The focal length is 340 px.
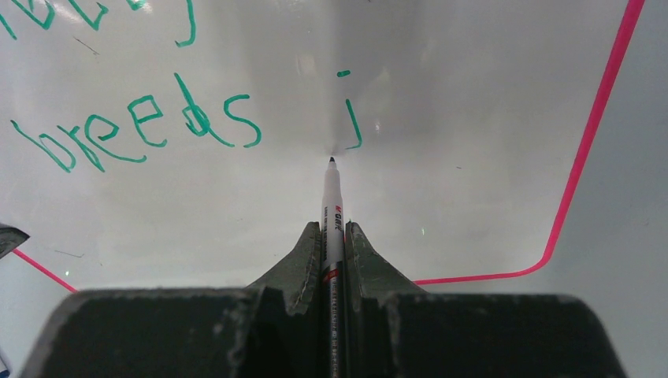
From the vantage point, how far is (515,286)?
0.917 feet

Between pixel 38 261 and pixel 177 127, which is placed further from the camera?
pixel 38 261

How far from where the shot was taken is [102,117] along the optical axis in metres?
0.185

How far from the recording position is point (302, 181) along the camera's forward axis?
211mm

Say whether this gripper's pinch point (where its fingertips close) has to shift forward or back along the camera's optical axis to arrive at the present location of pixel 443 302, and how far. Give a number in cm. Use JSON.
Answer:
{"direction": "back", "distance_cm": 11.6}

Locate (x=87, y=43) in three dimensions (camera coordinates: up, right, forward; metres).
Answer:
(0.069, -0.117, 0.158)

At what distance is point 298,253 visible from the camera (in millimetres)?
103

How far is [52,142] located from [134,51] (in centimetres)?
9.1

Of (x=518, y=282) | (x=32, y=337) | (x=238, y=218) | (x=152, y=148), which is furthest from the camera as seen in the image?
(x=32, y=337)

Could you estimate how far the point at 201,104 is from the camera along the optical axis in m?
0.177

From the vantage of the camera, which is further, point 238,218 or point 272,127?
point 238,218

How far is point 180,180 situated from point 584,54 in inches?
8.93

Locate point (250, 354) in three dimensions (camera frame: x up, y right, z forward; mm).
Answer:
(-15, -8, 31)

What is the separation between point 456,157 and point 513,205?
57 millimetres

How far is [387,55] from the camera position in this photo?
155 mm

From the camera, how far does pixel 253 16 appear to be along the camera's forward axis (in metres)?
0.146

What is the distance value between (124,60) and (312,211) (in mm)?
133

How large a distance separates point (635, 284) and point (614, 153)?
154mm

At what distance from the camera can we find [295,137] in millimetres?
188

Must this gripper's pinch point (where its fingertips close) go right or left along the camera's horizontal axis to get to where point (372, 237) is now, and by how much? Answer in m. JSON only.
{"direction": "right", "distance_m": 0.027}

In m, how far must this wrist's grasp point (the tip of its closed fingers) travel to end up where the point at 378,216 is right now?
0.085

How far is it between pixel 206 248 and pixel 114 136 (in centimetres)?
10.6

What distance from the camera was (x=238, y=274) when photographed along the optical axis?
284mm

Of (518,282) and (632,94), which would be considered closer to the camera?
(632,94)

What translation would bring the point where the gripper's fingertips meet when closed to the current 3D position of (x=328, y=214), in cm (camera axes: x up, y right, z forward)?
(0.8, -0.3, -1.5)

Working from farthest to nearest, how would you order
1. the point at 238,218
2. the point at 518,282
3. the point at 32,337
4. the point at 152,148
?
the point at 32,337 → the point at 518,282 → the point at 238,218 → the point at 152,148

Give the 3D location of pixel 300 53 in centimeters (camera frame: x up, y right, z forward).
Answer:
(6.4, -1.7, 15.6)
